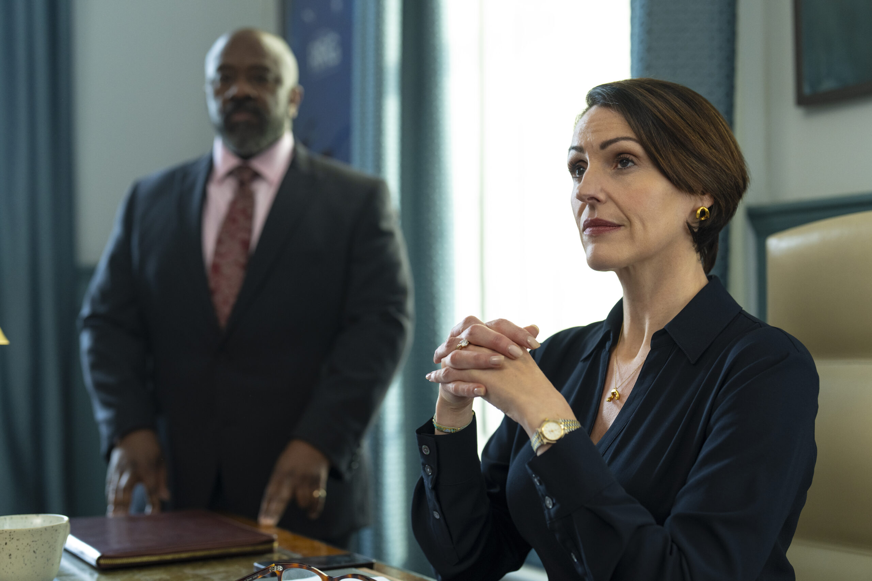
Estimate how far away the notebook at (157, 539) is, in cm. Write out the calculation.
Edge pixels: (65, 548), (273, 535)
Actual span ≈ 32.8 cm
Apparent span = √((273 - 65)² + (548 - 535)²) = 208 px
Focal length ≈ 1210 px
Distance = focal length × actual span / apparent span = 1210 × 32.8 / 208 = 190.8 cm
